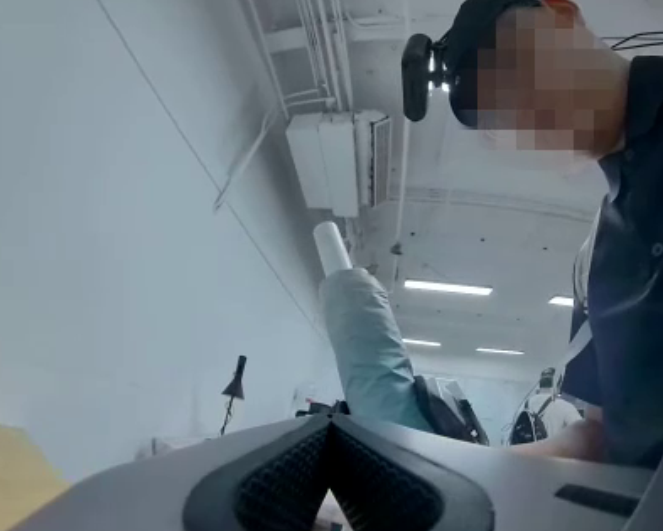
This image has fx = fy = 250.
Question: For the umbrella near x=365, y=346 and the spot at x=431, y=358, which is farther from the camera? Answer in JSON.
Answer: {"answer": "spot at x=431, y=358"}

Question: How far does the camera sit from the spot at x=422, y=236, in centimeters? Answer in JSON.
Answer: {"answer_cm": 385.7}

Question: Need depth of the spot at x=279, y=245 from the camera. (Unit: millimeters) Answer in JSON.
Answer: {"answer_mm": 2352}

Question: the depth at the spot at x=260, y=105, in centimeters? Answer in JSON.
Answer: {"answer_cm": 177.8}

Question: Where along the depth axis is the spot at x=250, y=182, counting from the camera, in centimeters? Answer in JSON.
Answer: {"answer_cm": 180.3}

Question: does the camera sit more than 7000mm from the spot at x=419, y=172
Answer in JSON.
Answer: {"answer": false}

